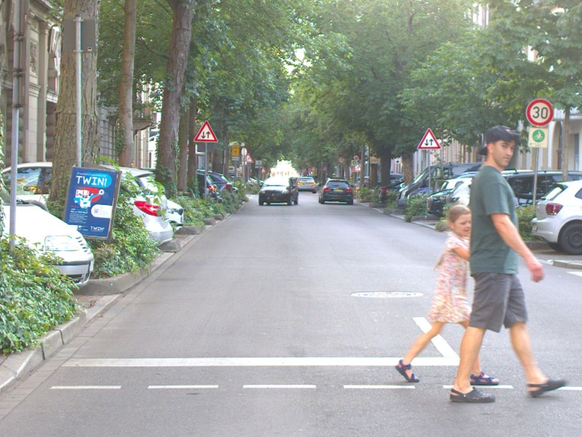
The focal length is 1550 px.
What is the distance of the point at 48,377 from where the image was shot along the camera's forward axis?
1151 centimetres

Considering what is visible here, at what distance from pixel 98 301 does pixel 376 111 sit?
5911 cm

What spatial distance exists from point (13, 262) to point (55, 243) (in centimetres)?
277

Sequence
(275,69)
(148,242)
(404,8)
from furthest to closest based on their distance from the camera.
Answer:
(404,8)
(275,69)
(148,242)

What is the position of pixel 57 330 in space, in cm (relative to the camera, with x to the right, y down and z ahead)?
(-196, 93, 1302)

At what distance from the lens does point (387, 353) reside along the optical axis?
12.7 m

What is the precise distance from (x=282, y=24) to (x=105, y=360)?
3419 centimetres

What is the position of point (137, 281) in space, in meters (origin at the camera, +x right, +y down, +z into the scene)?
(-1.90, 0.77, 19.26)

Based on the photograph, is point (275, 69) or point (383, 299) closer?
point (383, 299)

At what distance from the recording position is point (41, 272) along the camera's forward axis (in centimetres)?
1392

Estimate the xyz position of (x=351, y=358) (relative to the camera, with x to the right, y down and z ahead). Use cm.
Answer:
(49, 111, 1237)

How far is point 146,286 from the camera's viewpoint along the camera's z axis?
1989cm

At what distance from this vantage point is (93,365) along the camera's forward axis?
1208 centimetres

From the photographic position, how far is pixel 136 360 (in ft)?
40.7

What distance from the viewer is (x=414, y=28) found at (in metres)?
68.2

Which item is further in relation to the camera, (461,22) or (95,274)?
(461,22)

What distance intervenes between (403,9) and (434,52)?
3525 millimetres

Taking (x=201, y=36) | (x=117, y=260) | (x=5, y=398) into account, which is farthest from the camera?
(x=201, y=36)

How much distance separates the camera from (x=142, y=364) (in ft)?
39.5

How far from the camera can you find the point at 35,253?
1454 cm

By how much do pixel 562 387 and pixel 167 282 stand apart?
34.0ft

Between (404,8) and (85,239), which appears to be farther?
(404,8)

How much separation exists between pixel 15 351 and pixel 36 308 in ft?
3.43
